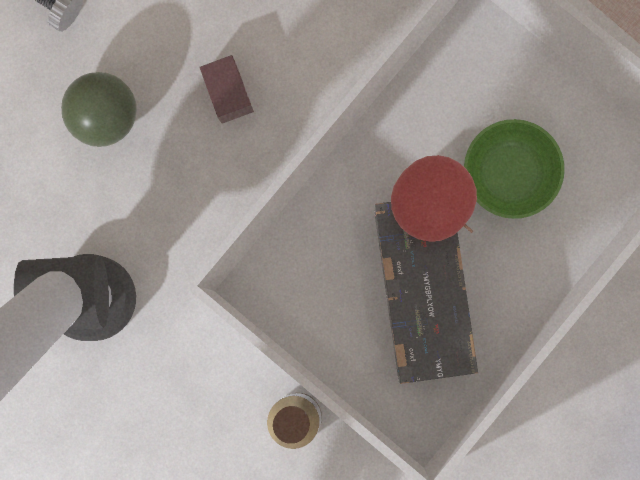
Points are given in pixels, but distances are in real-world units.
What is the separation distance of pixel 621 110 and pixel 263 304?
369 mm

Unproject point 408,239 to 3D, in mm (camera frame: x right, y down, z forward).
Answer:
(76, 0, 1066)

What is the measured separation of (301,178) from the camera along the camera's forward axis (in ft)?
3.58

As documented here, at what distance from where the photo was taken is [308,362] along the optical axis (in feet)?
3.68

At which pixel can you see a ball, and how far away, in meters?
[98, 109], 1.082 meters

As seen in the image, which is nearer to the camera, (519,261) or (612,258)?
(612,258)

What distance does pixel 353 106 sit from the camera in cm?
104.7

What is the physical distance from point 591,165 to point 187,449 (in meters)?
0.45

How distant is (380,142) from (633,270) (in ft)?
0.84

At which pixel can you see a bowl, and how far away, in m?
(515, 168), 1.124 m

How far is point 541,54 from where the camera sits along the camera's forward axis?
3.723ft

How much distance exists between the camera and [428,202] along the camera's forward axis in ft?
3.27

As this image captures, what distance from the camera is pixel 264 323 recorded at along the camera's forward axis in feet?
3.69

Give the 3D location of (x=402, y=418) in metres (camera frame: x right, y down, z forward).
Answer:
(0.074, 0.160, 1.114)

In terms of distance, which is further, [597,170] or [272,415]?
[597,170]

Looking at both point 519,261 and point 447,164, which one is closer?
point 447,164

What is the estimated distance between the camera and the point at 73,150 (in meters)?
1.15

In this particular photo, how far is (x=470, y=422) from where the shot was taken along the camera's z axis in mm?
1055

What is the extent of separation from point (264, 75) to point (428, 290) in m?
0.26
